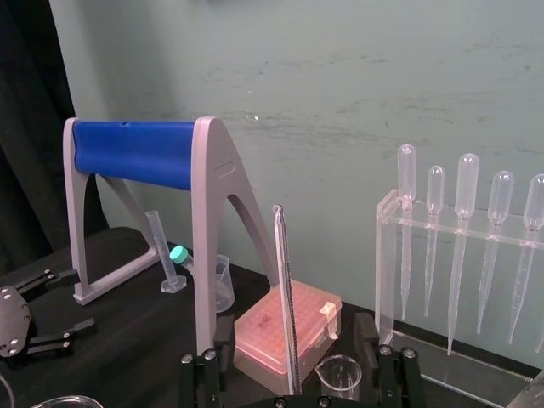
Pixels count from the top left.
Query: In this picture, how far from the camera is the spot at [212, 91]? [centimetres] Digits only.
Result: 81.8
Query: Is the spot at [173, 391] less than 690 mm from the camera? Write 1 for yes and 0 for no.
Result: 1
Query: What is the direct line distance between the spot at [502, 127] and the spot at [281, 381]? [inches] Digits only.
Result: 18.4
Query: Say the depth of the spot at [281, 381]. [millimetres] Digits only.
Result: 332
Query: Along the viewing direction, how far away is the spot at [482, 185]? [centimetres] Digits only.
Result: 53.5
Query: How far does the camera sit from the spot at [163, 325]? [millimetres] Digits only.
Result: 470
